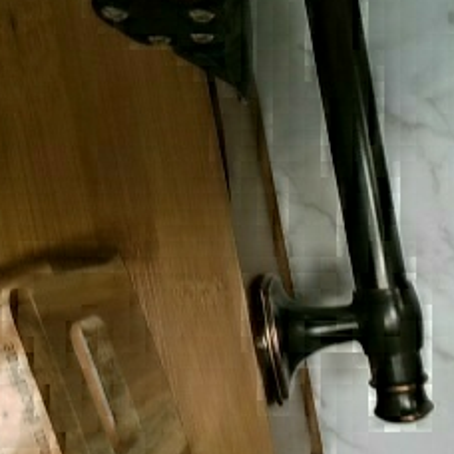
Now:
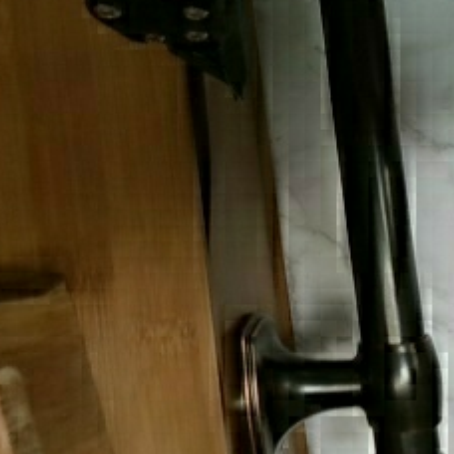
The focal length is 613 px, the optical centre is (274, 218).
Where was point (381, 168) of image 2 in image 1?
[365, 147]
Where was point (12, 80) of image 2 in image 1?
[63, 92]
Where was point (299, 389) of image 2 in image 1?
[309, 330]
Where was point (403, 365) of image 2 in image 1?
[390, 305]
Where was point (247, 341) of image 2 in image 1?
[265, 295]
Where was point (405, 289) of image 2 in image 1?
[389, 245]
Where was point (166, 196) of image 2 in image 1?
[197, 179]
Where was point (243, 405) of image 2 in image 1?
[266, 344]
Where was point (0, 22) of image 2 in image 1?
[49, 45]
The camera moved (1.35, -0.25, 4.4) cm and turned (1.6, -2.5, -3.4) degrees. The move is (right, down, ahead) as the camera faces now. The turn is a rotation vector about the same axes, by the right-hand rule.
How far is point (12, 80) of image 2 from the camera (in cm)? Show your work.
Match in image 1: (63, 92)
Lens distortion: small
Corrected for the turn = (63, 92) rotated by (-1.6, 2.5, 3.4) degrees = (101, 100)
Parallax in x = 101 - 12 = 89 px
Pixels from centre = 101 - 274 = -173 px
Depth = (focal length × move right - pixels from centre × move ahead) / parallax = (613 × 1.35 - (-173) × 4.4) / 89 = (827.55 - (-761.2)) / 89 = 1588.75 / 89 = 17.9 cm
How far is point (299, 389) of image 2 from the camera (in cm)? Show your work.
Match in image 1: (309, 330)
Lens distortion: small
Corrected for the turn = (309, 330) rotated by (-1.6, 2.5, 3.4) degrees = (329, 351)
Parallax in y = 351 - 389 = -38 px
Pixels from centre = 351 - 218 = 133 px
Depth = (focal length × move down - pixels from centre × move ahead) / parallax = (613 × (-0.25) - 133 × 4.4) / (-38) = (-153.25 - 585.2) / (-38) = -738.45 / (-38) = 19.4 cm
